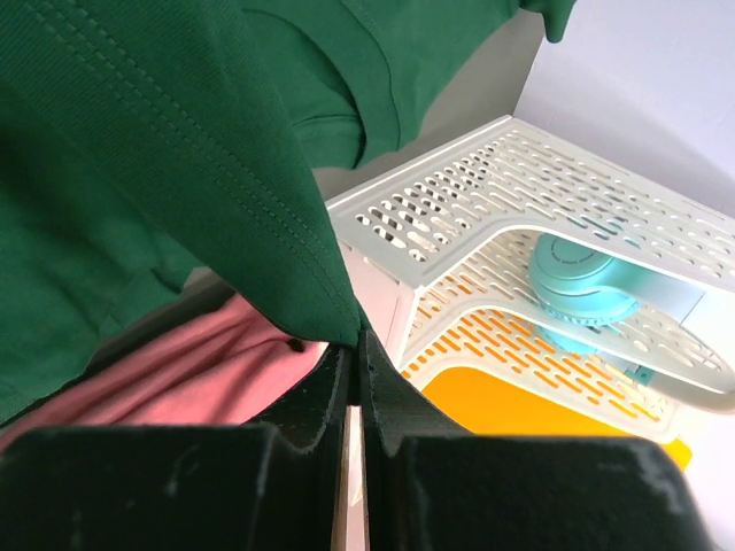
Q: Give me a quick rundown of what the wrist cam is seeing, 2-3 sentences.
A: A dark gripper at the bottom of the frame is at the edge of a green stitched fabric item, with pink fabric below it. To the right is a white slotted rack with a teal round-topped object inside and something orange underneath. The background on the right is a plain pale surface.
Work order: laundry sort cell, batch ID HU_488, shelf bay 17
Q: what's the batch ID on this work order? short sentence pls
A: The batch ID is HU_488.
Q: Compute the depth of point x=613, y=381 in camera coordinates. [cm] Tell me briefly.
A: Estimated at 42.5cm.
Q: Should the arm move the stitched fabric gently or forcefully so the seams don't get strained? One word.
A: Gently
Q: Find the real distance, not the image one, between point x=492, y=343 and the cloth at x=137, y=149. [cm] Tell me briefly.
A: Roughly 38.8cm.
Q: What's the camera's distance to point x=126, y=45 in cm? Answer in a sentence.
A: I'd estimate 10.5cm.
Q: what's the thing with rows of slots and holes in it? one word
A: Rack
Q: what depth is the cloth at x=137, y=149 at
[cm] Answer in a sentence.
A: It's 11.5cm away.
